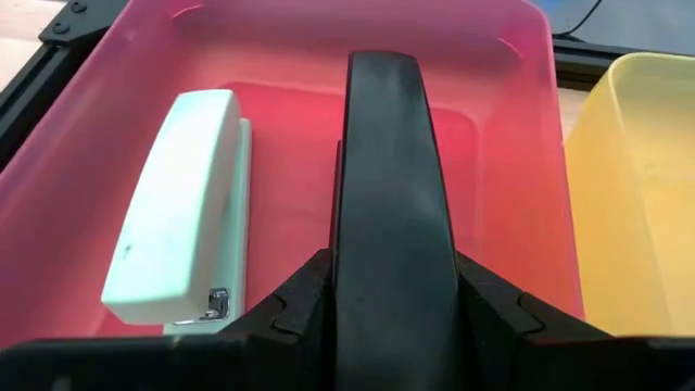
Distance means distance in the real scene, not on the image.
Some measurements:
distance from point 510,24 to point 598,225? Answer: 9.6cm
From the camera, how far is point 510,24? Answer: 15.9cm
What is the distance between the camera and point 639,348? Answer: 3.8cm
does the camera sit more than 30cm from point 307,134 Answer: no
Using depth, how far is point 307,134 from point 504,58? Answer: 11.2cm
